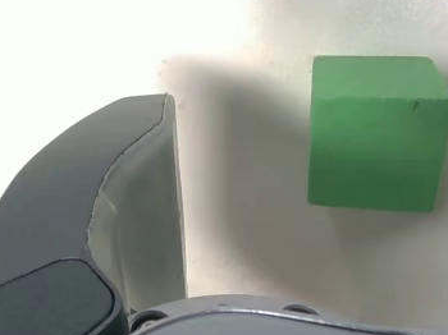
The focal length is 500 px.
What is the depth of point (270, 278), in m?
0.24
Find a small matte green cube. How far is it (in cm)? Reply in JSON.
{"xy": [380, 108], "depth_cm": 14.9}
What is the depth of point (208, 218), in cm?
23.3
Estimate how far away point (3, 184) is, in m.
0.26
